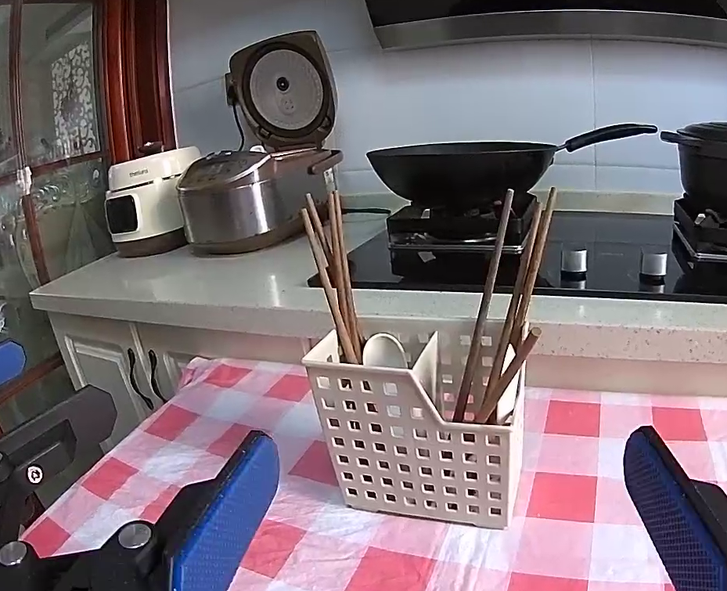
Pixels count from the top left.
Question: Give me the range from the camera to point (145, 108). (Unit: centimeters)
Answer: Roughly 131.2 cm

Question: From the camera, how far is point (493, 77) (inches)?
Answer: Roughly 37.1 in

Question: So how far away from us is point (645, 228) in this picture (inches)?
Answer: Roughly 29.0 in

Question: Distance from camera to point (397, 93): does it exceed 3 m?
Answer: No

